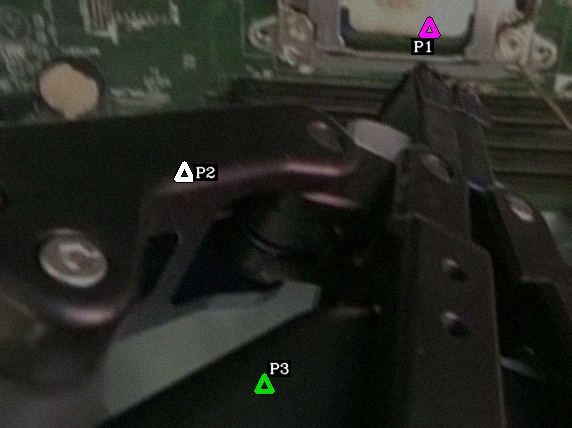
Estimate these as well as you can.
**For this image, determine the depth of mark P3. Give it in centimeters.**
Around 7.4 centimeters

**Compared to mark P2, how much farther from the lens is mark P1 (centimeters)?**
Around 14.1 centimeters

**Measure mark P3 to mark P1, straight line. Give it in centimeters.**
Around 18.2 centimeters

